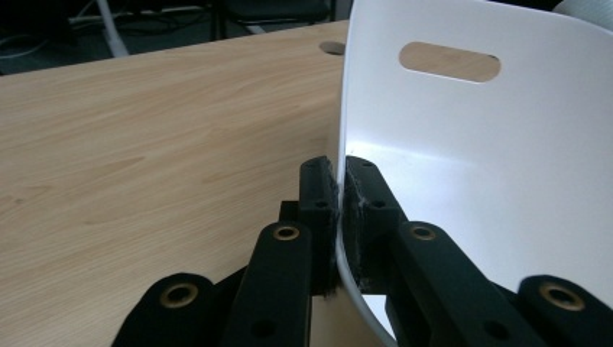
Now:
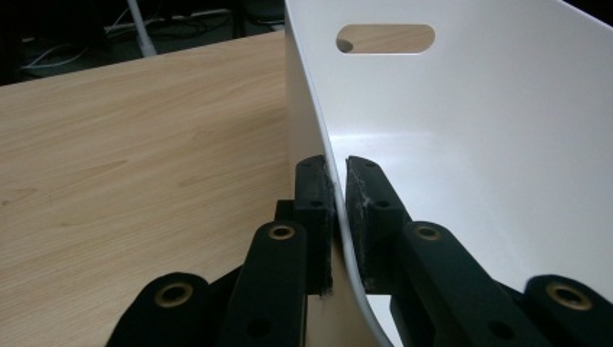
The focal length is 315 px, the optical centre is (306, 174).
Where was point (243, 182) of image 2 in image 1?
[267, 179]
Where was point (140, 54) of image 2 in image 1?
[108, 48]
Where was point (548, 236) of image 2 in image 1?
[551, 224]
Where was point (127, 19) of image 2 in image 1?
[93, 11]
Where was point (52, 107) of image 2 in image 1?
[53, 102]
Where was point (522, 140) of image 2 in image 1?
[525, 139]
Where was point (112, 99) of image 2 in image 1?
[116, 94]
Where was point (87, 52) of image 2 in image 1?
[47, 44]
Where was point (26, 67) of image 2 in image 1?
out of view
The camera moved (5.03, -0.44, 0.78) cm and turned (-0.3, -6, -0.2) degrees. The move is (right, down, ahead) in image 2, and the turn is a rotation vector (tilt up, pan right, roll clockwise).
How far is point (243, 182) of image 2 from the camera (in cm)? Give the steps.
Same point in image 1: (267, 179)
Lens distortion: small
With the camera's turn undone = (267, 179) rotated by (0.3, 6, 0.2) degrees = (300, 177)
Parallax in x = 300 - 243 = 57 px
Pixels from centre = 300 - 306 = -6 px
Depth = (focal length · move right - pixels from centre · move ahead) / parallax = (315 · 5.03 - (-6) · 0.78) / 57 = (1584.45 - (-4.68)) / 57 = 1589.13 / 57 = 27.9 cm
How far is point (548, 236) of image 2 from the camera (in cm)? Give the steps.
Same point in image 1: (551, 224)
Lens distortion: small
With the camera's turn undone = (551, 224) rotated by (0.3, 6, 0.2) degrees = (608, 228)
Parallax in x = 608 - 548 = 60 px
Pixels from centre = 608 - 306 = 302 px
Depth = (focal length · move right - pixels from centre · move ahead) / parallax = (315 · 5.03 - 302 · 0.78) / 60 = (1584.45 - 235.56) / 60 = 1348.89 / 60 = 22.5 cm
